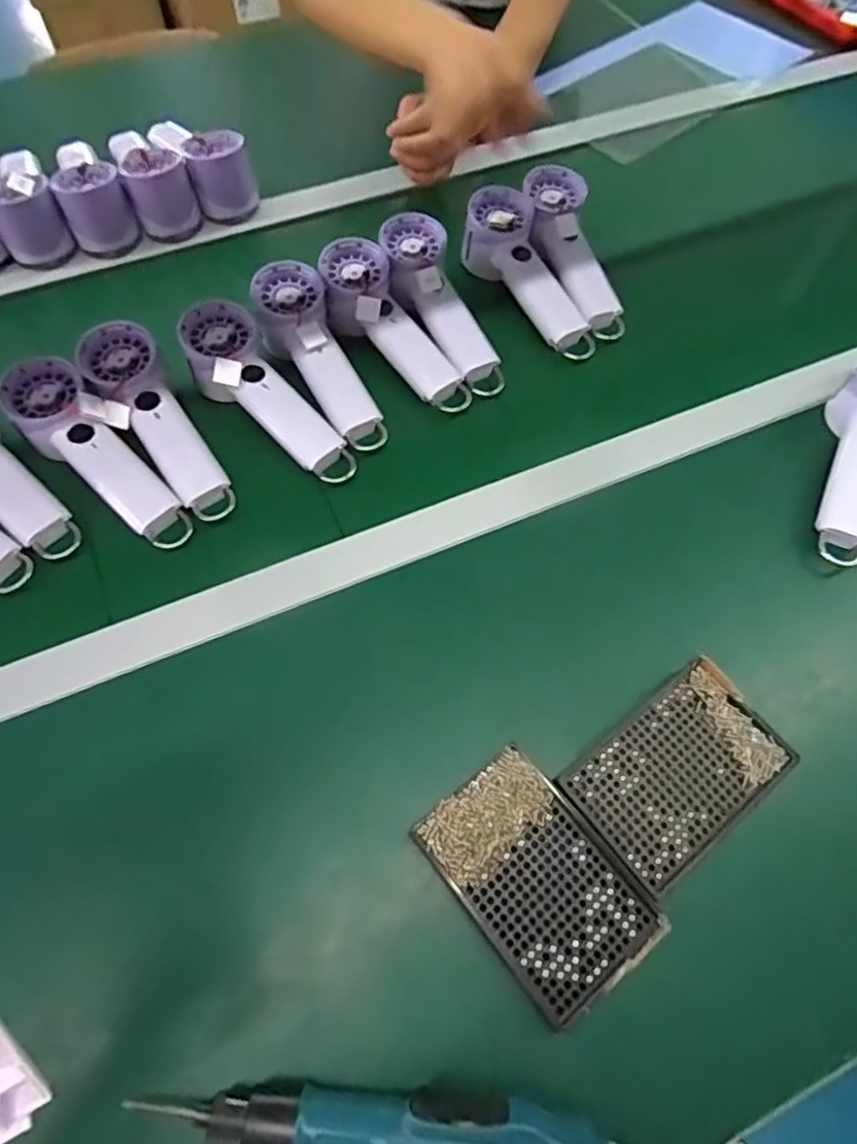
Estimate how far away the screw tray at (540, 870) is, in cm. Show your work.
Opposite edges: (460, 787), (617, 983)
Physical size ~ 15.1 cm
Apparent size = sqrt((617 - 460)**2 + (983 - 787)**2) = 251 px
Focal length ~ 650 px
Distance from the camera = focal length * physical size / apparent size = 650 * 15.1 / 251 = 39.1 cm
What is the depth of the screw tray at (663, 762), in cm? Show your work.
Opposite edges: (604, 841), (751, 710)
Physical size ~ 12.9 cm
Apparent size = sqrt((751 - 604)**2 + (841 - 710)**2) = 197 px
Distance from the camera = focal length * physical size / apparent size = 650 * 12.9 / 197 = 42.6 cm
